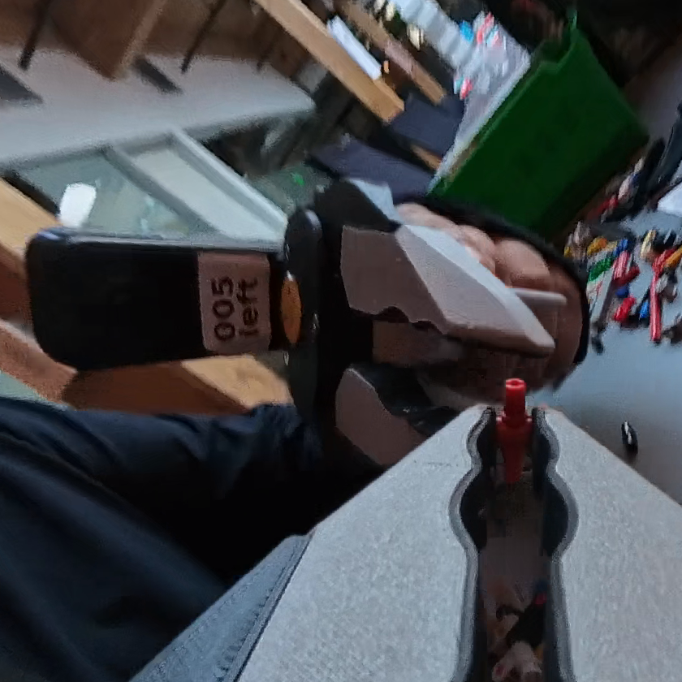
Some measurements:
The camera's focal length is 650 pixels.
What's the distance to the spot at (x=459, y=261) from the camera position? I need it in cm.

17.7 centimetres, roughly.

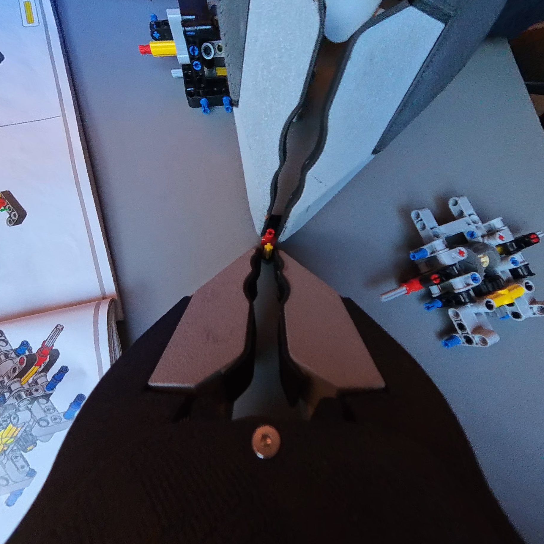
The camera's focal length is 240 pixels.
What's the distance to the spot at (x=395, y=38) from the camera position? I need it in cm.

8.1 centimetres, roughly.

